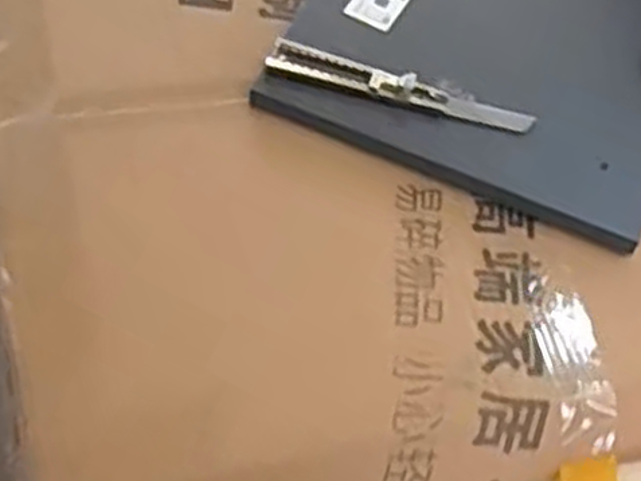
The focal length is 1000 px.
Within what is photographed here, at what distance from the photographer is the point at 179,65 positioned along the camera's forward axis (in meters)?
0.81

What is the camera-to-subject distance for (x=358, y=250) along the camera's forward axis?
28.29 inches

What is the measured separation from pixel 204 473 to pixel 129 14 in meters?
0.39

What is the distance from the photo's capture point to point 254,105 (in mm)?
781

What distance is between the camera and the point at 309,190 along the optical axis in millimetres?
744

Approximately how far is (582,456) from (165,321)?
11.79 inches

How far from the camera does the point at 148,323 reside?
67.0 centimetres

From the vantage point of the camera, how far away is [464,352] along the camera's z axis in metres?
0.68

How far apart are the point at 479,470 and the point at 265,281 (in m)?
0.20

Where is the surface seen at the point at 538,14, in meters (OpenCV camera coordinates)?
(0.184, -0.191, 0.838)

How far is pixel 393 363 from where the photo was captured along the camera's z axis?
0.67 metres

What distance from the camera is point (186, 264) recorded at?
0.70 m

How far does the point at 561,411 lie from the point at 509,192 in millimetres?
177

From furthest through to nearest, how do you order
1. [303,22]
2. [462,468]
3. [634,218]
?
[303,22]
[634,218]
[462,468]

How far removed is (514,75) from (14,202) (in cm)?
39.2

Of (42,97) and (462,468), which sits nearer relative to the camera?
(462,468)

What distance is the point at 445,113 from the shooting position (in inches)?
30.37

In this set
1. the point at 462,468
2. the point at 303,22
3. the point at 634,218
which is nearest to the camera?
the point at 462,468

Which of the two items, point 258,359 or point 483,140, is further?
point 483,140

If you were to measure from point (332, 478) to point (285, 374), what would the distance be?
75 mm

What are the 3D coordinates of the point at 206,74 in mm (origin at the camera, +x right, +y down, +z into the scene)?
(-88, -130, 804)

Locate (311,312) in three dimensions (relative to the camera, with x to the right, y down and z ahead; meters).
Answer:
(-0.006, 0.050, 0.689)
